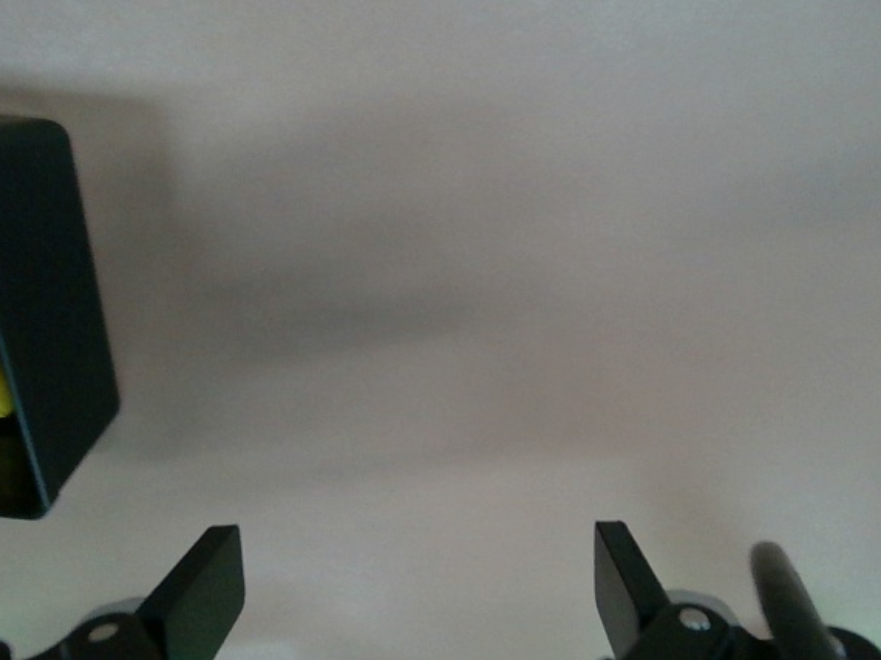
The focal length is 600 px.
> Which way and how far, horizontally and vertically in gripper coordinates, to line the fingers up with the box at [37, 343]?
23.3 centimeters left, 2.1 centimeters up
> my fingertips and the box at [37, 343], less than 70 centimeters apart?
yes
